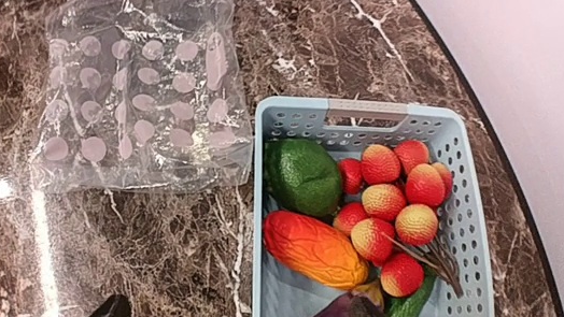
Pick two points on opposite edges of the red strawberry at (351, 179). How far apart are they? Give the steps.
Real size ~ 3.5 cm
Endpoints: (348, 158), (354, 194)
Apparent size = sqrt((354 - 348)**2 + (194 - 158)**2) = 36 px
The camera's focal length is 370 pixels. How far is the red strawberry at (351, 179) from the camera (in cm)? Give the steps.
Depth = focal length * real size / apparent size = 370 * 3.5 / 36 = 36.0 cm
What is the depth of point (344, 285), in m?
0.298
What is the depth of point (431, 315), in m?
0.307
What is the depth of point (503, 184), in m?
0.380
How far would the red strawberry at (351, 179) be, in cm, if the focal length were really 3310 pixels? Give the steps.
Depth = focal length * real size / apparent size = 3310 * 3.5 / 36 = 321.8 cm
